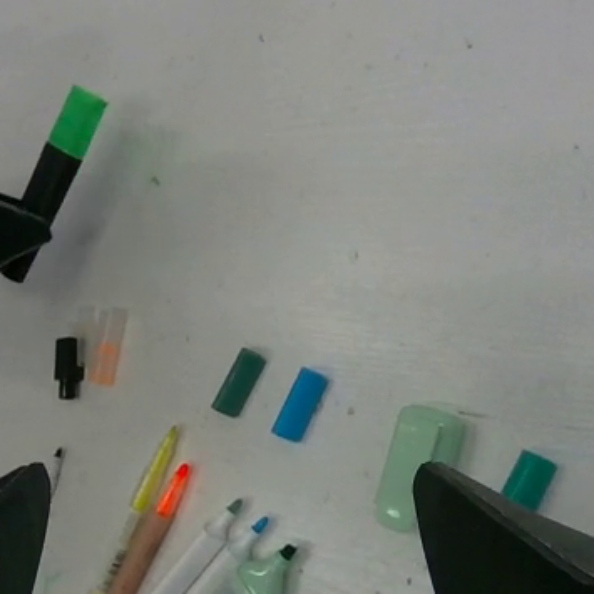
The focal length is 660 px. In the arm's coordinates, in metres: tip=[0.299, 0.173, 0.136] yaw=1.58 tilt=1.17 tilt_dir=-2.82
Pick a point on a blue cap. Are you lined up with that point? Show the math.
Blue cap: at (308, 390)
Going straight down, the gripper lands at: (409, 464)
Gap right in the picture ~ -0.046 m
Gap up in the picture ~ 0.031 m
Picture right, in the arm's axes = (cos(yaw), sin(yaw)) = (cos(1.58), sin(1.58)) = (-0.009, 1.000)
Picture up, in the arm's axes = (-sin(yaw), cos(yaw)) = (-1.000, -0.009)
Move = gap right * picture right + gap up * picture up = -0.046 * (-0.009, 1.000) + 0.031 * (-1.000, -0.009) = (-0.031, -0.046) m
New position = tip + move = (0.299, 0.173) + (-0.031, -0.046) = (0.268, 0.127) m
Length of the move = sqrt((-0.031)**2 + (-0.046)**2) = 0.055 m
Lined up (within 0.02 m)? 0.055 >= 0.02, so no
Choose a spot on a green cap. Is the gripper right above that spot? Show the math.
Green cap: at (84, 109)
Going straight down, the gripper lands at: (409, 464)
Gap right in the picture ~ -0.146 m
Gap up in the picture ~ 0.177 m
Picture right, in the arm's axes = (cos(yaw), sin(yaw)) = (cos(1.58), sin(1.58)) = (-0.009, 1.000)
Picture up, in the arm's axes = (-sin(yaw), cos(yaw)) = (-1.000, -0.009)
Move = gap right * picture right + gap up * picture up = -0.146 * (-0.009, 1.000) + 0.177 * (-1.000, -0.009) = (-0.176, -0.148) m
New position = tip + move = (0.299, 0.173) + (-0.176, -0.148) = (0.123, 0.025) m
Length of the move = sqrt((-0.176)**2 + (-0.148)**2) = 0.230 m
Lined up (within 0.02 m)? 0.230 >= 0.02, so no
